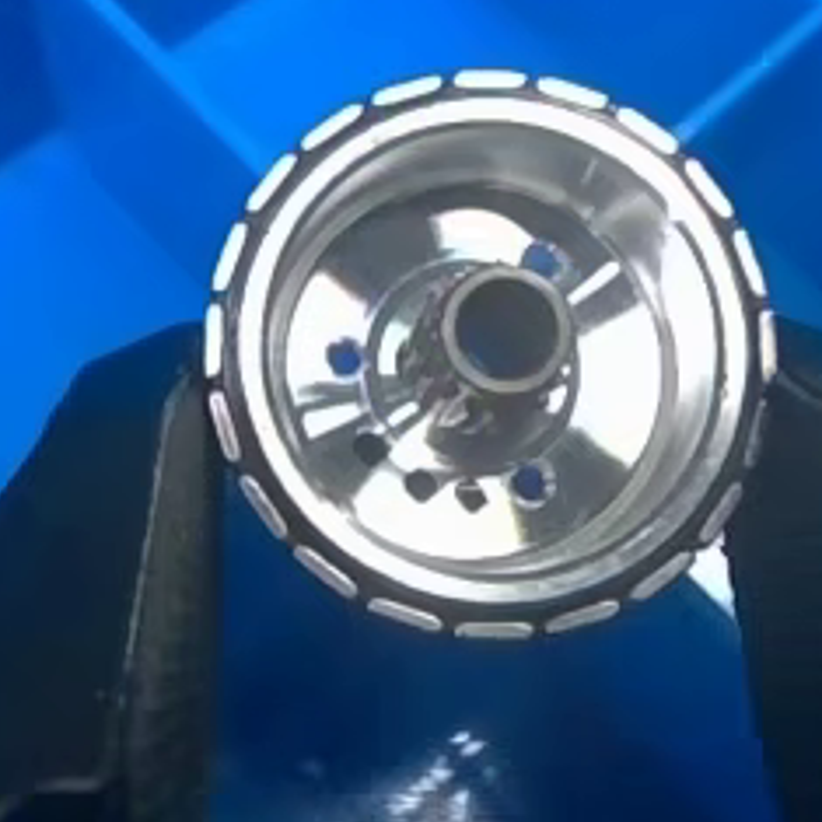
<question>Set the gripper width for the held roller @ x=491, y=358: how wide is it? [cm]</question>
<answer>I'd say 3.8 cm.</answer>
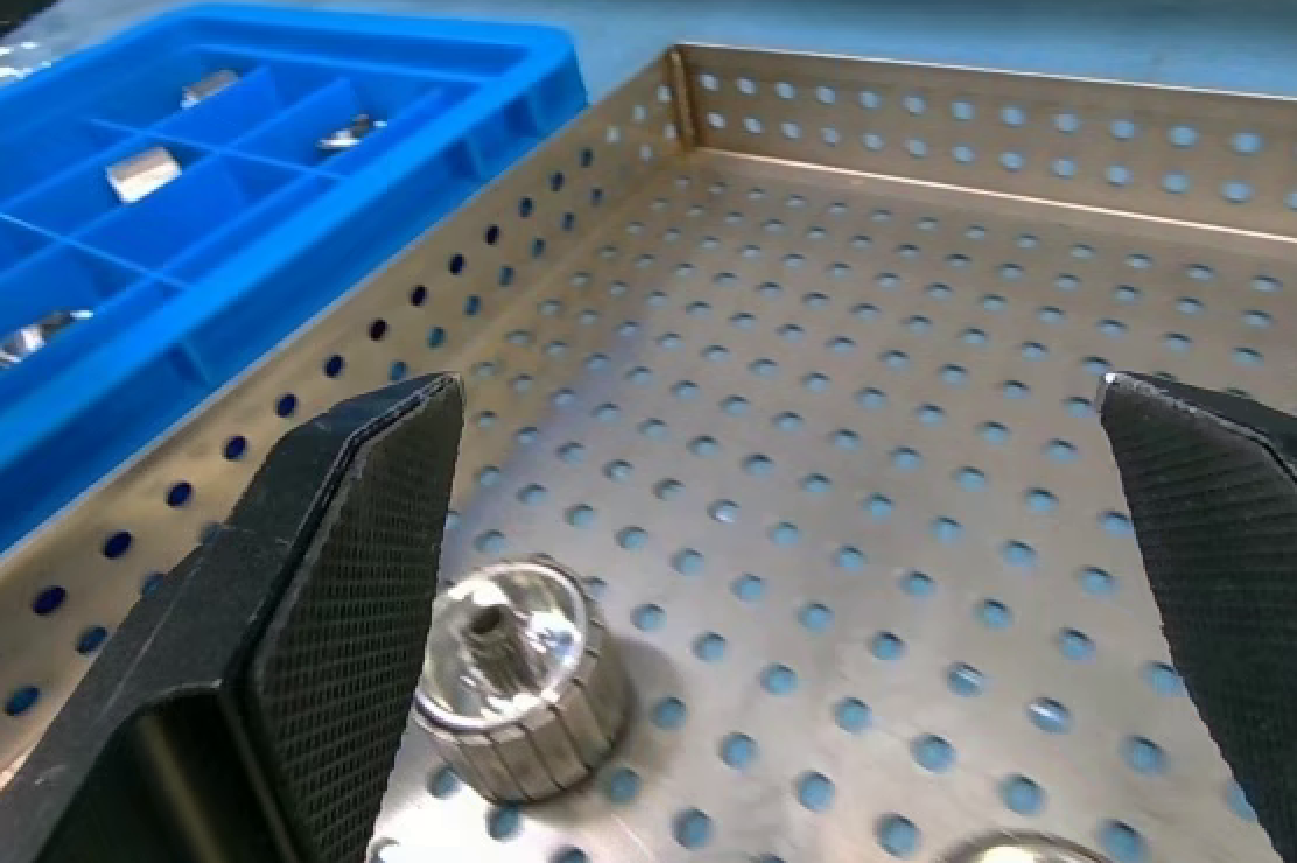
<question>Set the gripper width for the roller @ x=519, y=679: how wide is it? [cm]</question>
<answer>I'd say 3.4 cm.</answer>
